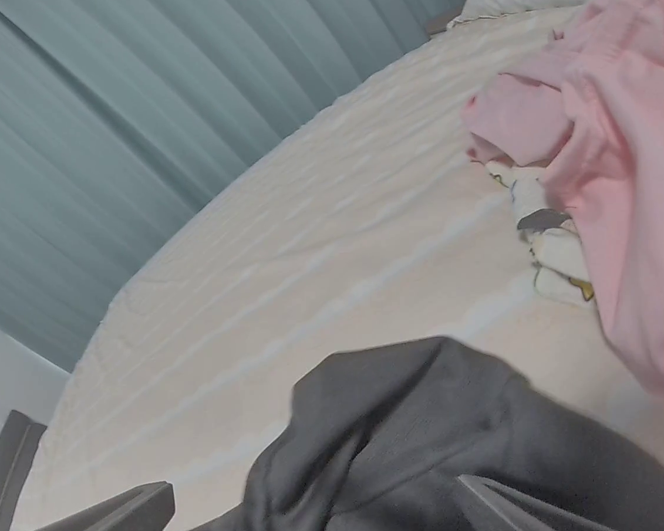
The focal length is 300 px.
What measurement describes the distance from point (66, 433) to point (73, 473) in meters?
0.223

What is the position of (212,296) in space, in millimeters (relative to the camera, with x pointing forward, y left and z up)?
(395, 163, -38)

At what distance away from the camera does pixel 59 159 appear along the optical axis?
3.556ft

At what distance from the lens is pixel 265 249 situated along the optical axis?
1.282 ft

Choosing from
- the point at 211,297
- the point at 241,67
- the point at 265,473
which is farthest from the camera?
the point at 241,67

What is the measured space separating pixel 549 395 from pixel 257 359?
0.204 meters

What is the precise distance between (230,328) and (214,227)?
452mm

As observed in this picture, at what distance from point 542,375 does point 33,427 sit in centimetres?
251.4

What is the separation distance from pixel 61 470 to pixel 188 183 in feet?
3.994

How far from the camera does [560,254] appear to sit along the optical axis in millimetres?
131

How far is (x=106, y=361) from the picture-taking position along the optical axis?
1.854 feet

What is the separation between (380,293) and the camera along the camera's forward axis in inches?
8.32

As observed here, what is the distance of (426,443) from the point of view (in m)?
0.109

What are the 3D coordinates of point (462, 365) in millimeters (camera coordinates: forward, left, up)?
(126, -60, -43)

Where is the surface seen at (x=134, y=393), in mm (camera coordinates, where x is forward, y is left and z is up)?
(344, 276, -167)

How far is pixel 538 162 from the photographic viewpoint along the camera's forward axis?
0.174 meters

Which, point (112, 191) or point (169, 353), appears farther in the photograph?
point (112, 191)

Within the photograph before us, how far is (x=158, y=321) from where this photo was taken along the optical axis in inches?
18.79

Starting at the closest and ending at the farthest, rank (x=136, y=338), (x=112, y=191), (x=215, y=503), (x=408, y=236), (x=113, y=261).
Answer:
(x=215, y=503)
(x=408, y=236)
(x=136, y=338)
(x=112, y=191)
(x=113, y=261)

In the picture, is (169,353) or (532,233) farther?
(169,353)

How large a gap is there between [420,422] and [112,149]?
60.79 inches

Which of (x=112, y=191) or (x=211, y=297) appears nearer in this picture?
(x=211, y=297)

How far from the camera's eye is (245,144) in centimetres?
126.6
